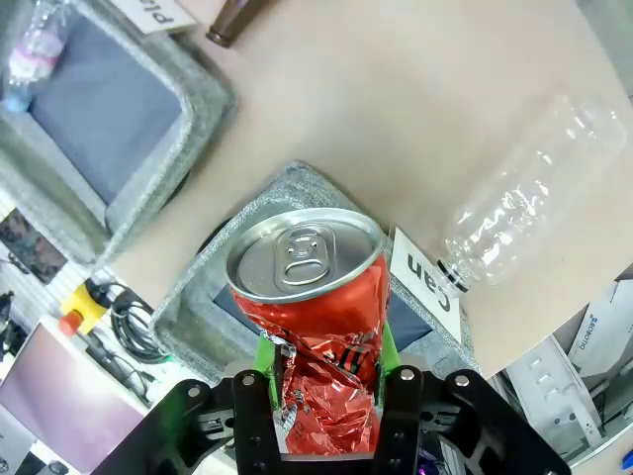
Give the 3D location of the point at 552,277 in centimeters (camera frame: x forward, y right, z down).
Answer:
(36.8, 28.3, 3.9)

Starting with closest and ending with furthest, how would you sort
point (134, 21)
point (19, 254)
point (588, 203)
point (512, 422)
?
point (512, 422), point (134, 21), point (588, 203), point (19, 254)

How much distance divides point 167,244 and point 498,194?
1.184 ft

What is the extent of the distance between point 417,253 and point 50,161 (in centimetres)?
42.4

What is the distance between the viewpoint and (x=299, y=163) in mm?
333

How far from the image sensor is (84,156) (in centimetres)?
33.6

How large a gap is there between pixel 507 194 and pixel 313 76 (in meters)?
0.226

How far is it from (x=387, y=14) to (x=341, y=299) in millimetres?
281

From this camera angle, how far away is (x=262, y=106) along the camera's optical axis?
315mm

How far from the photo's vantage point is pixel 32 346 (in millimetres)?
621

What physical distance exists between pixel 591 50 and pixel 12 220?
98.7 cm

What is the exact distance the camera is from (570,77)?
0.274 m

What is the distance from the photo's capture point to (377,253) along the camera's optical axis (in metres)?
0.115

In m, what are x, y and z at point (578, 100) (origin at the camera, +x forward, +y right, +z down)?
(0.283, 0.271, -0.150)

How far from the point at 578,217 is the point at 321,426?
0.377 metres

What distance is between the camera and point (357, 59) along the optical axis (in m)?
0.292

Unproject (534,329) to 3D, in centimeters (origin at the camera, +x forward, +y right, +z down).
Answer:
(39.9, 28.2, 10.9)

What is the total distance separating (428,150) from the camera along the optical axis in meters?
0.322

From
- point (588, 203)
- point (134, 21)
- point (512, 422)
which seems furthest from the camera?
point (588, 203)

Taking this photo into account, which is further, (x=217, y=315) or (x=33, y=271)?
(x=33, y=271)

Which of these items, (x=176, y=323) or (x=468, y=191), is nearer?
(x=468, y=191)

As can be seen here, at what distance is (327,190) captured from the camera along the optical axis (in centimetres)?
33.1
